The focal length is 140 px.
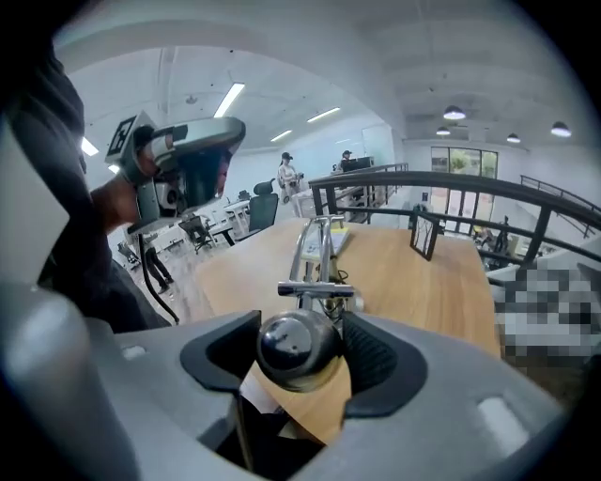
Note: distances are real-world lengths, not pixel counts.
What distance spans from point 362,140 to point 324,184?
15.521 feet

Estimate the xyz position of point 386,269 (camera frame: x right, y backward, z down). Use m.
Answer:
(0.282, -0.431, 0.094)

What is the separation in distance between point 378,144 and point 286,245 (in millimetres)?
5236

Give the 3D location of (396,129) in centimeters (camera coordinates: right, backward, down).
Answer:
(319.8, -352.6, -381.3)

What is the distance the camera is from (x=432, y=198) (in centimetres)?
513.2

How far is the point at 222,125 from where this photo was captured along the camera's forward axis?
11.8 cm

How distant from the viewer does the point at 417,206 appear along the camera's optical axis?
585.7 centimetres

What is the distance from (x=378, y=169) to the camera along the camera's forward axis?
226.4 cm

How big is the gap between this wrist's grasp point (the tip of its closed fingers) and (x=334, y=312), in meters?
0.243

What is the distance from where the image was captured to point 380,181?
755 millimetres

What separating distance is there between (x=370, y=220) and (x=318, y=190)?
151.9cm

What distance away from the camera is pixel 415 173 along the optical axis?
1.994ft

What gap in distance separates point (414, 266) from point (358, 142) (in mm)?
5465

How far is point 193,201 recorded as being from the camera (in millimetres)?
157

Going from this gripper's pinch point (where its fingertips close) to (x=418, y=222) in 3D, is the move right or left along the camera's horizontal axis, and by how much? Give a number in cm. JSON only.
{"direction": "right", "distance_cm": 43.0}

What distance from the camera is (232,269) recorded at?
2.093ft

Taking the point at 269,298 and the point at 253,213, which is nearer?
the point at 269,298

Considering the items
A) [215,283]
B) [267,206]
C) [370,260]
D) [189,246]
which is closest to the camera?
[370,260]

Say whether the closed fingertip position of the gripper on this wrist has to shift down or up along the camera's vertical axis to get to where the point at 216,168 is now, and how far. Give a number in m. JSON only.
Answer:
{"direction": "up", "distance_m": 0.146}

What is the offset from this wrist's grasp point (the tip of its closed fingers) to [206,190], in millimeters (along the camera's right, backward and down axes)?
(-120, -53, -120)

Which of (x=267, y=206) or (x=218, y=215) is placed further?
(x=218, y=215)

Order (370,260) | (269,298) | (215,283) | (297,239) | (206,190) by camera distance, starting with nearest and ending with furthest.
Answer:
1. (206,190)
2. (269,298)
3. (370,260)
4. (215,283)
5. (297,239)

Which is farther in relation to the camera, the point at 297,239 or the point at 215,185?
the point at 297,239

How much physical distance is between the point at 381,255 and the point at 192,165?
58.9 centimetres

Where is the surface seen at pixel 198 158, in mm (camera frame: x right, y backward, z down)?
(-126, -134, -100)

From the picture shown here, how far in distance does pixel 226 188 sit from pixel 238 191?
482 mm

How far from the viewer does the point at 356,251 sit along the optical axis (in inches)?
21.96
